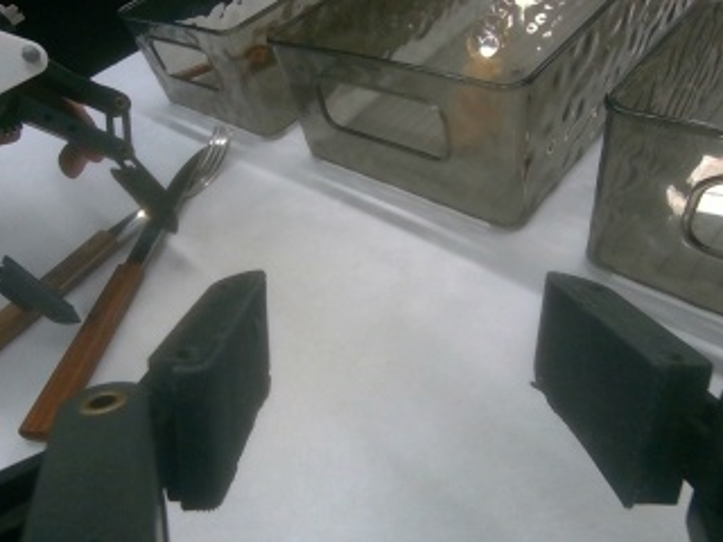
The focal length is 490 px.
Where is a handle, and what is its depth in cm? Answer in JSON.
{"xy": [68, 380], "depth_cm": 22.2}
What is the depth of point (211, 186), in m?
0.320
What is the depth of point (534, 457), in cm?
16.7
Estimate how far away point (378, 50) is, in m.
0.328
